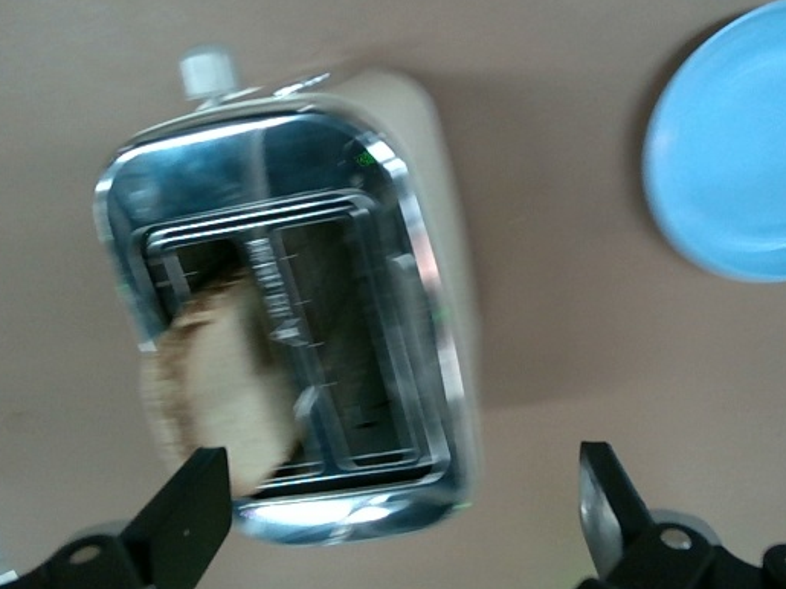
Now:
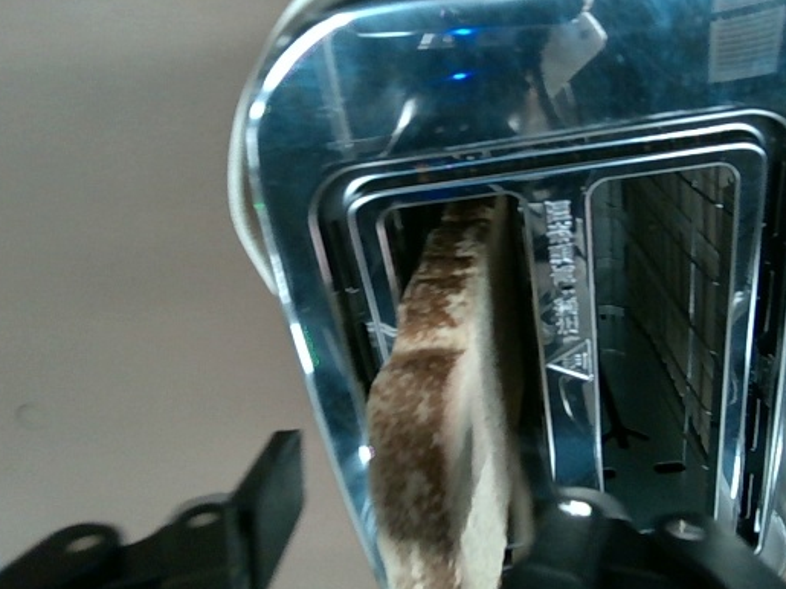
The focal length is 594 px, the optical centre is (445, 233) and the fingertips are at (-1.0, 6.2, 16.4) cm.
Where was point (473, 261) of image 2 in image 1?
[243, 278]
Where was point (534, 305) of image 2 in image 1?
[262, 299]
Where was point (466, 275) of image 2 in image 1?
[230, 284]
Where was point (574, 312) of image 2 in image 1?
[285, 302]
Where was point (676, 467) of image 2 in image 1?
[387, 401]
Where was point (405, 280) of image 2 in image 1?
[195, 289]
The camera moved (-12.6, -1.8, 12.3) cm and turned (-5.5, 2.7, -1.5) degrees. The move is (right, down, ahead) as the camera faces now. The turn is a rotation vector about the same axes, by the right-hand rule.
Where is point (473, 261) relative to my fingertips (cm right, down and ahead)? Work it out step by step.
Match in image 1: (243, 278)
Lens distortion: small
With the camera's turn undone = (243, 278) rotated by (5.5, -2.7, 1.5) degrees = (211, 215)
Shift in x = 211 - 473 = -262 px
Pixels from centre = 211 - 445 = -234 px
Depth = (focal length * move right - pixels from centre * move ahead) / shift = (594 * (-12.6) - (-234) * 12.3) / (-262) = (-7484.4 - (-2878.2)) / (-262) = -4606.2 / (-262) = 17.6 cm
Right of the camera = (x - centre x) * depth / focal length = (473 - 445) * 17.6 / 594 = 0.8 cm
Down from the camera = (y - centre y) * depth / focal length = (261 - 233) * 17.6 / 594 = 0.8 cm
Offset = (right, down, depth) - fingertips = (0.8, 0.8, 17.6) - (-1.0, 6.2, 16.4) = (1.8, -5.4, 1.2) cm
Between the fingers? no
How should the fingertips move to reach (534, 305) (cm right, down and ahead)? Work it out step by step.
Match in image 1: (262, 299)
Lens distortion: small
With the camera's turn undone = (262, 299) rotated by (5.5, -2.7, 1.5) degrees = (231, 237)
Shift in x = 231 - 534 = -303 px
Pixels from centre = 231 - 445 = -214 px
Depth = (focal length * move right - pixels from centre * move ahead) / shift = (594 * (-12.6) - (-214) * 12.3) / (-303) = (-7484.4 - (-2632.2)) / (-303) = -4852.2 / (-303) = 16.0 cm
Right of the camera = (x - centre x) * depth / focal length = (534 - 445) * 16.0 / 594 = 2.4 cm
Down from the camera = (y - centre y) * depth / focal length = (305 - 233) * 16.0 / 594 = 1.9 cm
Offset = (right, down, depth) - fingertips = (2.4, 1.9, 16.0) - (-1.0, 6.2, 16.4) = (3.4, -4.3, -0.4) cm
Between the fingers? no
